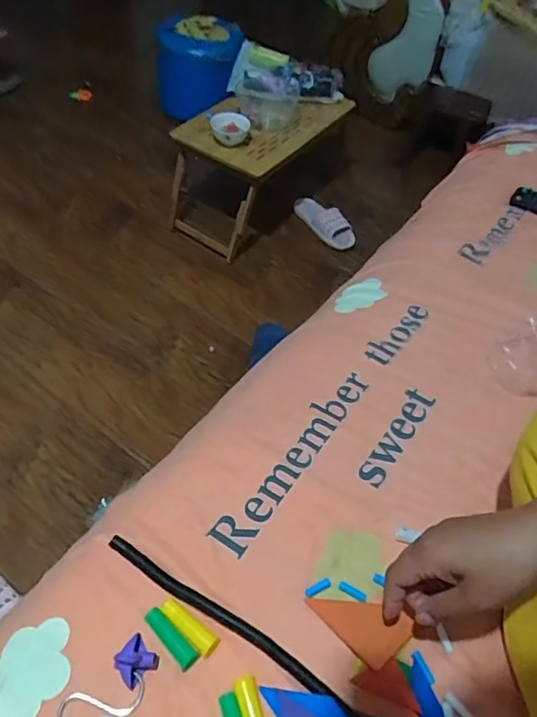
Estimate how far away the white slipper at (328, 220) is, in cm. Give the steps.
Edges: (302, 198), (352, 248)
Actual size across the line of sight: about 21.6 cm
Size in pixels = sqrt((352 - 302)^2 + (248 - 198)^2) = 71 px
Focal length: about 530 px
Depth = focal length * actual size / size in pixels = 530 * 21.6 / 71 = 161.2 cm
